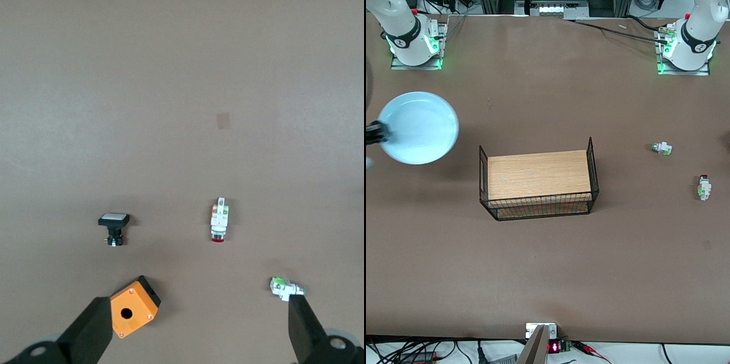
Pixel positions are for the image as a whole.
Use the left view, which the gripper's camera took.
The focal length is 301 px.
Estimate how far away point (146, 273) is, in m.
0.603
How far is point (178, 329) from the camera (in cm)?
61.3
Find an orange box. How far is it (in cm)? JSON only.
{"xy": [132, 307], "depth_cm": 54.4}
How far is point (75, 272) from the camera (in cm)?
60.6
